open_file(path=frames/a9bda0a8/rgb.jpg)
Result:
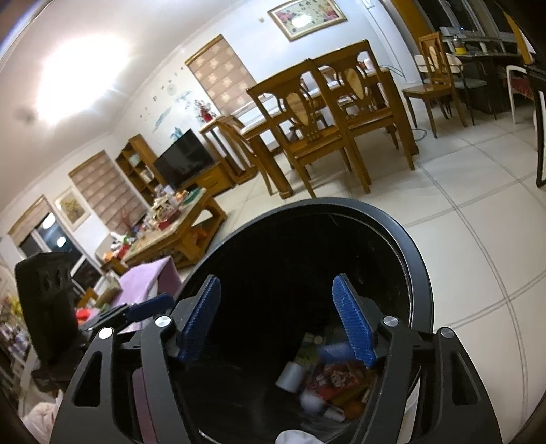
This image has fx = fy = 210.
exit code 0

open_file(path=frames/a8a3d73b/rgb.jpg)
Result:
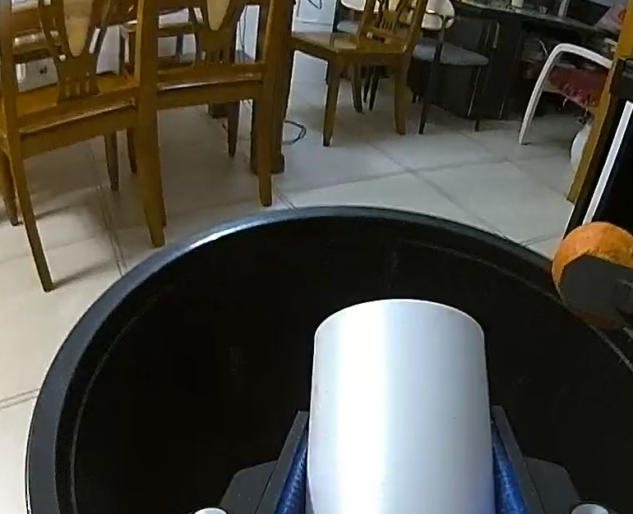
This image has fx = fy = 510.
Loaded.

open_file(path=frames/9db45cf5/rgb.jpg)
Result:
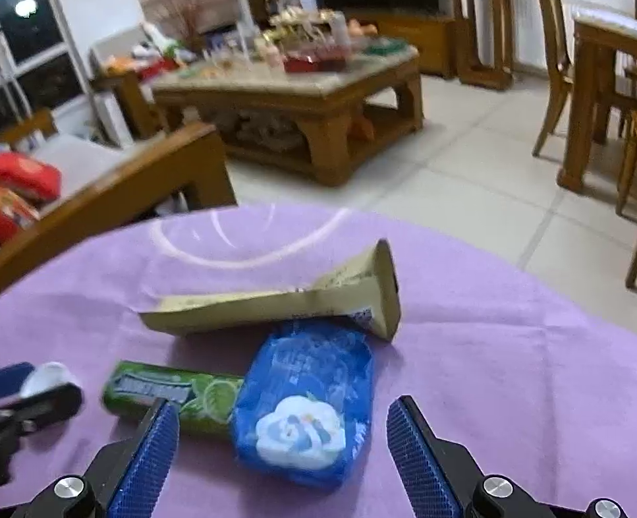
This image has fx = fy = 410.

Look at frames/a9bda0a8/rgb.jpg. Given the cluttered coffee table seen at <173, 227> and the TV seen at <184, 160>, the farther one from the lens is the TV.
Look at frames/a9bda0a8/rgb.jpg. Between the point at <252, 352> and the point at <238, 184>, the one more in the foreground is the point at <252, 352>.
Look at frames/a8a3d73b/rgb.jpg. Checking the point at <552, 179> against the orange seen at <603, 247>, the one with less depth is the orange seen at <603, 247>.
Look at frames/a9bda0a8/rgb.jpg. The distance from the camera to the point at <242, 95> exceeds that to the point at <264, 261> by 2.56 m.
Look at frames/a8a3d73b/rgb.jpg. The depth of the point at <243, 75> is 1.51 m.
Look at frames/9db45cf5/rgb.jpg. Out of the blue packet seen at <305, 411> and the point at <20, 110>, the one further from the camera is the point at <20, 110>.
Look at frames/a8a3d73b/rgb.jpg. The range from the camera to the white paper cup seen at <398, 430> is 0.09 m.
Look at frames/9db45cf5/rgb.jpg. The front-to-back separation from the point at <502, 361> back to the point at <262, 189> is 1.60 m.
